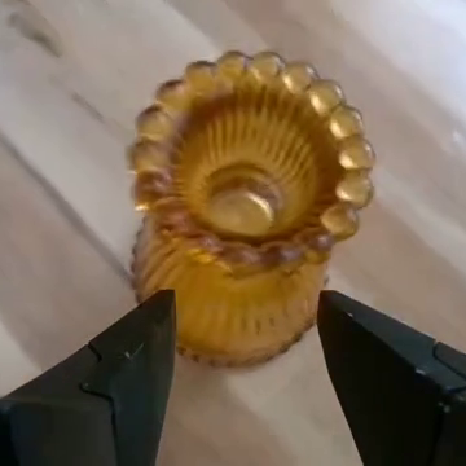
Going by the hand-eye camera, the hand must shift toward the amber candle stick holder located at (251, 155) up.
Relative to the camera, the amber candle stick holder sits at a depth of 3.9 in.
